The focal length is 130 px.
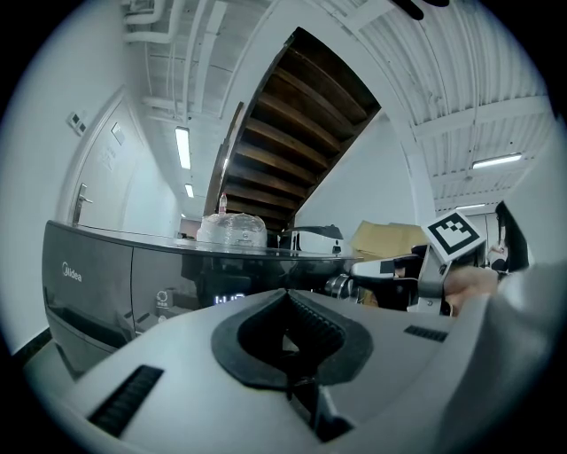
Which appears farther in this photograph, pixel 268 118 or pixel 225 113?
pixel 225 113

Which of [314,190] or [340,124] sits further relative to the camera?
[314,190]

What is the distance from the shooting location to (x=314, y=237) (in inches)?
48.24

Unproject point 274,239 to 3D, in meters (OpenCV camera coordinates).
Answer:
(-0.141, 0.209, 1.851)

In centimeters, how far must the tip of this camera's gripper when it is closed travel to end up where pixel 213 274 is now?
7.6

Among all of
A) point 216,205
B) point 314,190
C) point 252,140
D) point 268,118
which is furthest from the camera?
point 314,190

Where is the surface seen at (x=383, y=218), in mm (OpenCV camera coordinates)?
(1006, -65, 1181)

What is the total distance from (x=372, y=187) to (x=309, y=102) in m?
1.104

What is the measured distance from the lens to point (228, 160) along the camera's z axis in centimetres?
125.9

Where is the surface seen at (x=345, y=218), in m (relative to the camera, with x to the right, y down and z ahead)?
(0.751, -0.079, 1.569)

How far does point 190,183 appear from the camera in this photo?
330.1 centimetres

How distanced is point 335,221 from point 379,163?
2.873ft

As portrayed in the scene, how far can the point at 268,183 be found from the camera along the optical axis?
5.484 ft

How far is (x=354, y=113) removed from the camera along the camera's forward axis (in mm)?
1160

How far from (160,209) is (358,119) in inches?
160.06

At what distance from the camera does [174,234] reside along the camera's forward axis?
363.0cm

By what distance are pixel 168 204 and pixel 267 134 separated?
3.411 meters

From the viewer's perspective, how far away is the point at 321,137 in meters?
1.323

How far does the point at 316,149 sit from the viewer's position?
1.536 metres

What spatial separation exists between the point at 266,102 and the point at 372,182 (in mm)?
1345

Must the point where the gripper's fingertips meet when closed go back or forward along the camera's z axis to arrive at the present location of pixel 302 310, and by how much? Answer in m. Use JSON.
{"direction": "back", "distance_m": 0.022}

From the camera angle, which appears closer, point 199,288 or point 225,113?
point 199,288

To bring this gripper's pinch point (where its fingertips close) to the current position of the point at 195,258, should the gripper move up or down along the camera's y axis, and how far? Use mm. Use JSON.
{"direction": "up", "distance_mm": 22}

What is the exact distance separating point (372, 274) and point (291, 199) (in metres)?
2.036

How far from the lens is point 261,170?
1595 millimetres

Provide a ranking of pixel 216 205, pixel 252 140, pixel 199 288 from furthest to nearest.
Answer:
pixel 216 205 → pixel 252 140 → pixel 199 288

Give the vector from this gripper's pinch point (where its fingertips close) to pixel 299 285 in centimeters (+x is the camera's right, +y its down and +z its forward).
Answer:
(0.9, 1.6, 3.7)
